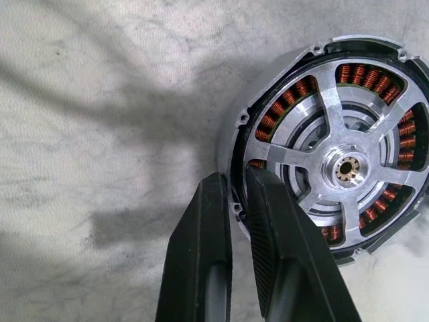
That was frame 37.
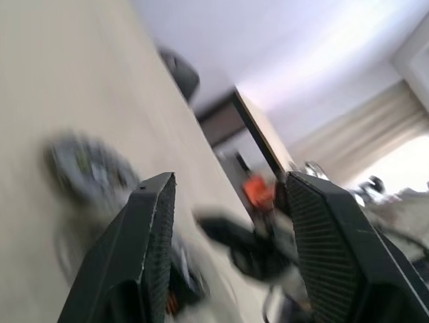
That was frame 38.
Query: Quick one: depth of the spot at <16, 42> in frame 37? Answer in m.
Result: 0.088 m
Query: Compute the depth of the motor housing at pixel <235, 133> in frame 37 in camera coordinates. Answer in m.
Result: 0.098 m
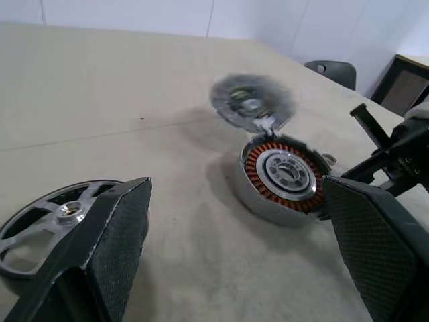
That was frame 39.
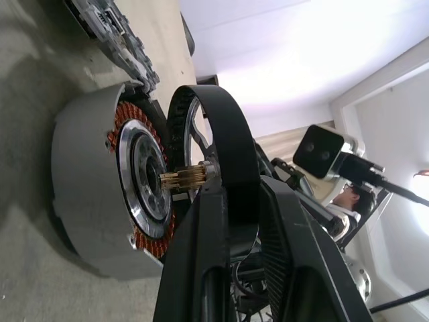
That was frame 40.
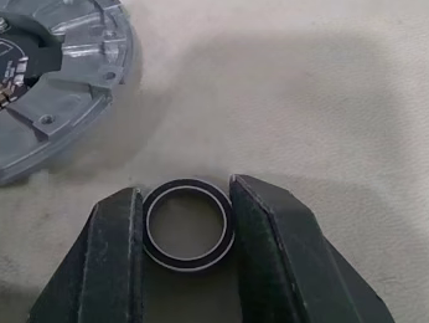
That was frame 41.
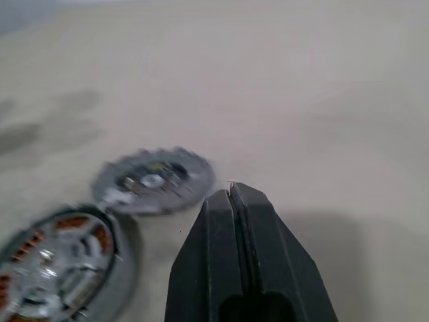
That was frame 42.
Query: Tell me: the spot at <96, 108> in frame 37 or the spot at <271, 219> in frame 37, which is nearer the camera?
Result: the spot at <271, 219> in frame 37
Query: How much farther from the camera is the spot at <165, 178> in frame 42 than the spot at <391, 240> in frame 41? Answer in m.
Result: 0.106 m
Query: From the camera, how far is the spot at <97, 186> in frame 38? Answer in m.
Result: 0.246 m
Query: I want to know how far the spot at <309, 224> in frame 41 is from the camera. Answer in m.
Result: 0.078 m
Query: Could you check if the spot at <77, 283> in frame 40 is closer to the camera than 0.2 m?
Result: yes
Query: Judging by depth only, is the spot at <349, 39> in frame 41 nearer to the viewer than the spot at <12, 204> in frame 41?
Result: no
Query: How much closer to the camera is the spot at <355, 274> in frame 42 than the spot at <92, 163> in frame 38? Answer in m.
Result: 0.111 m
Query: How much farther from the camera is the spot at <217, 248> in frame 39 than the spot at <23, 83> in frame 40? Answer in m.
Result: 0.086 m
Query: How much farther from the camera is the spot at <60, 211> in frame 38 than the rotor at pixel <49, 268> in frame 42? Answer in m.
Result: 0.055 m
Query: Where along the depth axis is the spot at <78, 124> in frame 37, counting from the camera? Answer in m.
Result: 0.099 m
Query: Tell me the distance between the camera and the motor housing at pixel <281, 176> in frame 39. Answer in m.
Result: 0.240 m
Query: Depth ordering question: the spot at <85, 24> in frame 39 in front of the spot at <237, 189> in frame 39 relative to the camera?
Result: no
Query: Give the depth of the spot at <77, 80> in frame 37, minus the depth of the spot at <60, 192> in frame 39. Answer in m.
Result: -0.076 m
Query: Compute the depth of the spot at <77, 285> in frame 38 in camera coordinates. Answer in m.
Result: 0.062 m
